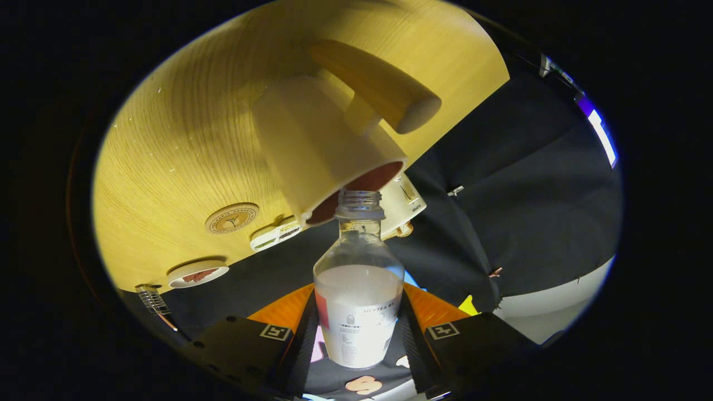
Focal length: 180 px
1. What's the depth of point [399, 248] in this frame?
Maybe 88.1 centimetres.
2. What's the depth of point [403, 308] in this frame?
Maybe 9.6 centimetres.
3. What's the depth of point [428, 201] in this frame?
Maybe 109.3 centimetres.
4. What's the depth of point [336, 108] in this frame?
Maybe 8.4 centimetres.
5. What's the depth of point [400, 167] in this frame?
Maybe 12.3 centimetres.
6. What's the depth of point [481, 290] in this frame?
Maybe 102.0 centimetres.
